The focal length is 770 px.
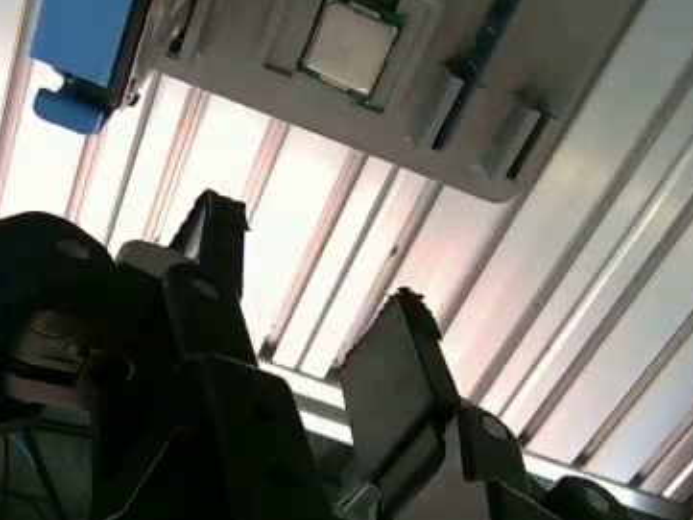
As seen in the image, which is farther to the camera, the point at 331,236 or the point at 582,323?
the point at 582,323

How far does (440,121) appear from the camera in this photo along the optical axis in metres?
0.34

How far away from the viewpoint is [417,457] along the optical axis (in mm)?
121

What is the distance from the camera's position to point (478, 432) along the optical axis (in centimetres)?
12.0

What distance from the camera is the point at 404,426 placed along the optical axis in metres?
0.13

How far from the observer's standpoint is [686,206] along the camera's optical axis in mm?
391

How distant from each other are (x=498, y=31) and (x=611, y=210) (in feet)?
0.39

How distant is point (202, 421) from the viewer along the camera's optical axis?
3.27 inches

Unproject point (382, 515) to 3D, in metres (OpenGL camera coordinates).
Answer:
(0.006, -0.041, -0.120)

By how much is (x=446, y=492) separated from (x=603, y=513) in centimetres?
2.5

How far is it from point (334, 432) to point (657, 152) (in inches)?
8.70

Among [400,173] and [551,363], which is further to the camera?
[551,363]

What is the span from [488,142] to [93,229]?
197mm

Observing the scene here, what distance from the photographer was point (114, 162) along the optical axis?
36.5 centimetres

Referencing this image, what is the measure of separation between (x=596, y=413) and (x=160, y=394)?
0.39 m

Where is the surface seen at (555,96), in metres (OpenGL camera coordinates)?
(0.091, 0.071, -0.357)

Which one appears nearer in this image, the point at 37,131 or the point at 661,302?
the point at 37,131

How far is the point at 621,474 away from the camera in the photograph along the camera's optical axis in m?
0.47

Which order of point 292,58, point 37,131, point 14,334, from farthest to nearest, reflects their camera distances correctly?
point 37,131 → point 292,58 → point 14,334

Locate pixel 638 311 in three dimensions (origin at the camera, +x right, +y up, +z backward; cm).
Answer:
(15.2, -2.8, -41.7)

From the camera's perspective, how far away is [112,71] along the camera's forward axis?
188 mm

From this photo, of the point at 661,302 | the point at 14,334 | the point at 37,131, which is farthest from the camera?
the point at 661,302

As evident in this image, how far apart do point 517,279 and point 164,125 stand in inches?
7.62
